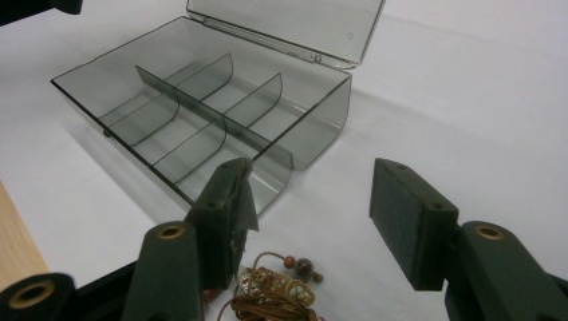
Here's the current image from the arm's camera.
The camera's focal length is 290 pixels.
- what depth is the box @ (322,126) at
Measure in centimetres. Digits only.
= 17.9
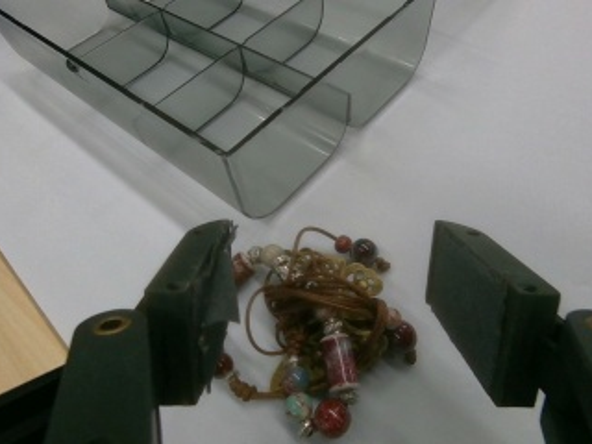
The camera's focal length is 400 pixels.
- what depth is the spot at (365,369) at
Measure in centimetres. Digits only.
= 12.0
